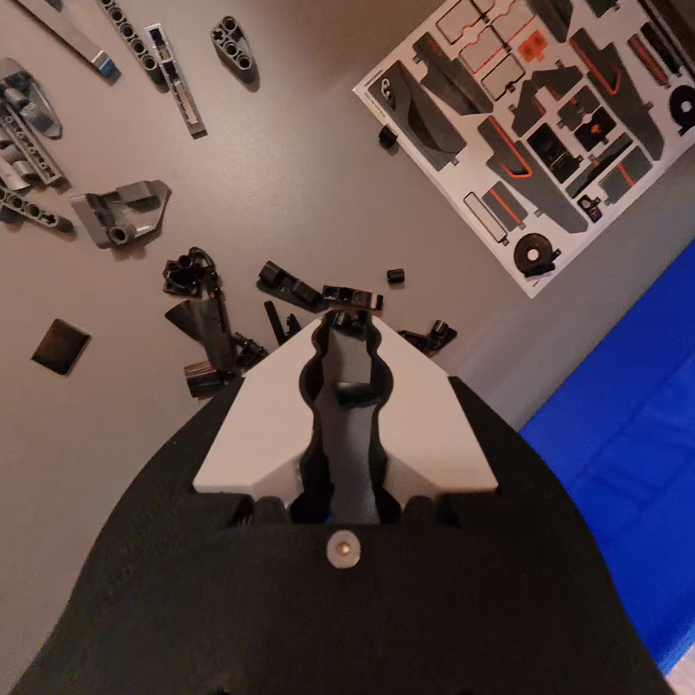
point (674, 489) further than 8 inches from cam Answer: no
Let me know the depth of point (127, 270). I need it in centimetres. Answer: 15.0
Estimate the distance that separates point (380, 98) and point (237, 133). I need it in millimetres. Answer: 78
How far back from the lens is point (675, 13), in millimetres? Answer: 166
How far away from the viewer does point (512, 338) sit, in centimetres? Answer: 16.9
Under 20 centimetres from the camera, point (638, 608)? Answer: yes
